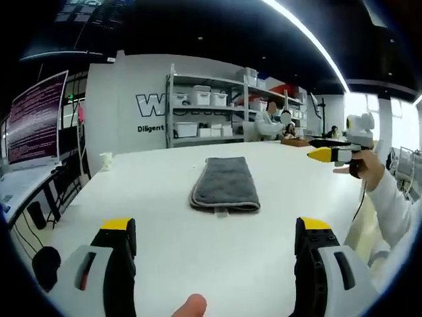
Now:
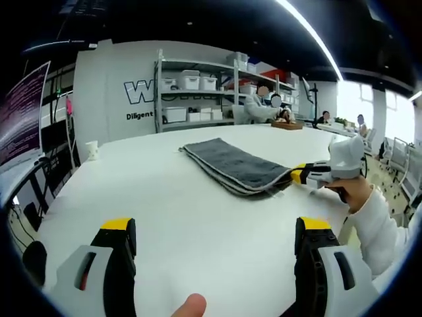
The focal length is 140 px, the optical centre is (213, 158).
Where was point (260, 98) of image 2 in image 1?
[270, 115]
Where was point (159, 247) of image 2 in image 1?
[177, 258]
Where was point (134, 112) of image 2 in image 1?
[145, 125]
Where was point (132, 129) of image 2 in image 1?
[143, 142]
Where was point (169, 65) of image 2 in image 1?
[180, 79]
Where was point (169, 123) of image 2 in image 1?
[179, 137]
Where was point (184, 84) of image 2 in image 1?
[195, 99]
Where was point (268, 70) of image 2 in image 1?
[277, 86]
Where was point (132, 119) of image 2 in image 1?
[143, 132]
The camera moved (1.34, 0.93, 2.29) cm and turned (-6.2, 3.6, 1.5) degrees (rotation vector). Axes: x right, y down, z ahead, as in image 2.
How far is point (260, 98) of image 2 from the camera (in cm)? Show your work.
Same point in image 1: (270, 115)
Lens distortion: too large to triangulate
Depth ≈ 169.7 cm
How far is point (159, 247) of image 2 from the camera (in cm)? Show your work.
Same point in image 1: (177, 258)
Lens distortion: too large to triangulate
Depth ≈ 15.4 cm
